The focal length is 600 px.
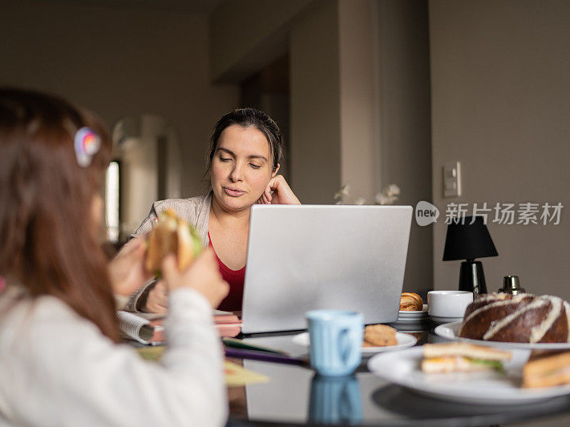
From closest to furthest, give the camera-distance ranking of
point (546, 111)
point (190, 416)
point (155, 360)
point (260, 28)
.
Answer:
point (190, 416) → point (155, 360) → point (546, 111) → point (260, 28)

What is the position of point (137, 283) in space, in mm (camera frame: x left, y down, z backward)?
(242, 116, -987)

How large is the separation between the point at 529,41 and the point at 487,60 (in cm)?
21

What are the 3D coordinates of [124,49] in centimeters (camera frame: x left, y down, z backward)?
(132, -135, -494)

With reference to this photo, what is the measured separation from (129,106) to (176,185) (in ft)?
2.45

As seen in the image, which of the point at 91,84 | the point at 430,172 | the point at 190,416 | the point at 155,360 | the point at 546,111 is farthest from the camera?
the point at 91,84

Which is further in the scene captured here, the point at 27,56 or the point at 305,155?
the point at 27,56

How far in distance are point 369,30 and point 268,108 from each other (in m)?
1.74

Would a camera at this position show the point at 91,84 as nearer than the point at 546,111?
No

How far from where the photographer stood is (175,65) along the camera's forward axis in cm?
508

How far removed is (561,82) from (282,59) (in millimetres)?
2792

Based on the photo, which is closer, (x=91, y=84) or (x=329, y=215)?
(x=329, y=215)

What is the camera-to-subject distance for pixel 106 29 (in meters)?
4.90

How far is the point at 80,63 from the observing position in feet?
15.8

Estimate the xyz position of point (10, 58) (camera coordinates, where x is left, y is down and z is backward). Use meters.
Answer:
(2.13, -1.20, -4.64)

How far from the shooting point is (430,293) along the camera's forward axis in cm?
134

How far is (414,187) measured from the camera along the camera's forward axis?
3234 mm

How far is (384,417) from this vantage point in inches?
27.2

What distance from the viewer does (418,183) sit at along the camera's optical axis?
3.24 m

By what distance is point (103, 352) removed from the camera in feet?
2.06

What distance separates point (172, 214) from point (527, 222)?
4.96ft

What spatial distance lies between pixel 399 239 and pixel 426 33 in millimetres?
2317

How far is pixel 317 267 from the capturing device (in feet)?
3.80
